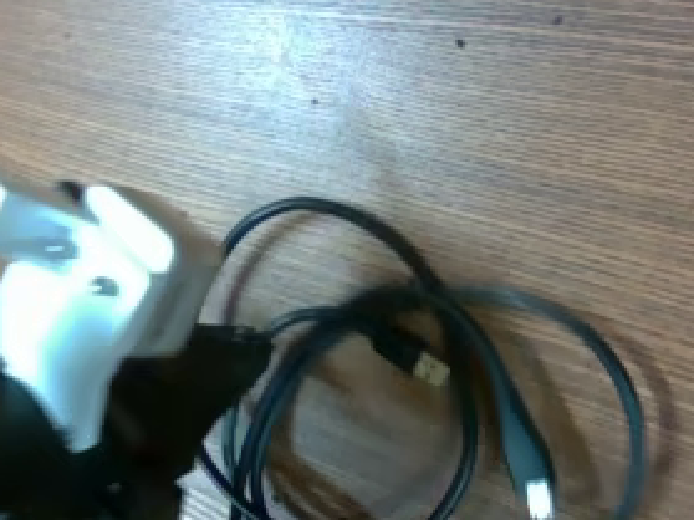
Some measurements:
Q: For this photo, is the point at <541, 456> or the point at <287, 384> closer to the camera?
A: The point at <541, 456>.
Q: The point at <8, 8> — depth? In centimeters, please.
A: ~42.0 centimetres.
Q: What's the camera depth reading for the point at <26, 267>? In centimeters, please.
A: ~22.7 centimetres.
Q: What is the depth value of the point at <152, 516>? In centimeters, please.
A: ~25.2 centimetres.
